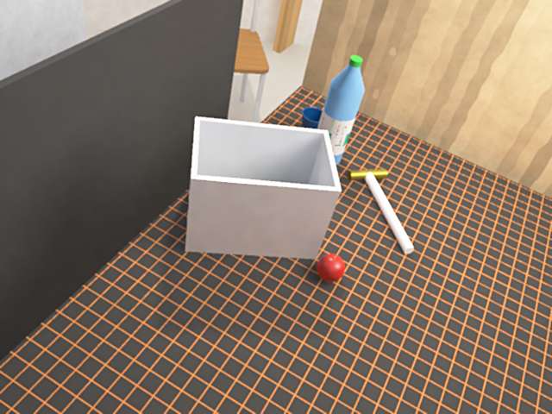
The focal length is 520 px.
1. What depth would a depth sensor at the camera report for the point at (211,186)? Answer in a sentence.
Looking through the camera, the point at (211,186) is about 1.01 meters away.
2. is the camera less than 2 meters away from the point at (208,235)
yes
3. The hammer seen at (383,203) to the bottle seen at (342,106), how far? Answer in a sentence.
From the hammer seen at (383,203) to the bottle seen at (342,106) it is 0.27 meters.
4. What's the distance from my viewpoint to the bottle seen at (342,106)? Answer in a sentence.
From the look of it, the bottle seen at (342,106) is 1.31 meters from the camera.
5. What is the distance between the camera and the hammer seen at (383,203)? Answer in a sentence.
The camera depth at the hammer seen at (383,203) is 1.34 meters.
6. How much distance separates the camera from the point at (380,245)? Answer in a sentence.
Seen from the camera, the point at (380,245) lies at a depth of 1.27 meters.
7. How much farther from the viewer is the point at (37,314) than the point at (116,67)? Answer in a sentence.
Measured from the camera, the point at (37,314) sits behind the point at (116,67) by 0.19 meters.
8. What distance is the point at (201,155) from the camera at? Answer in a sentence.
The distance between the camera and the point at (201,155) comes out to 1.20 meters.
